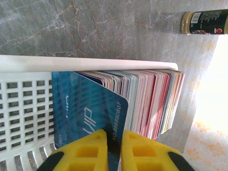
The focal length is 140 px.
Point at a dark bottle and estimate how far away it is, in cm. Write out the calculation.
Position in the image: (203, 21)
Edges: (204, 11), (204, 34)
Size in the image = 34 - 11 = 23 px
Physical size ≈ 3.5 cm
Depth = focal length * physical size / size in the image = 140 * 3.5 / 23 = 21.3 cm
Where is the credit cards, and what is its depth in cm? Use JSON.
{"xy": [150, 102], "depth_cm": 13.5}
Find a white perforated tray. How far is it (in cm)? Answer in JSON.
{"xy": [24, 107], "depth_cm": 10.9}
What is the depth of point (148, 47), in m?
0.202
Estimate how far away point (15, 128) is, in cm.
11.0
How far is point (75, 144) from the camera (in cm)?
7.1
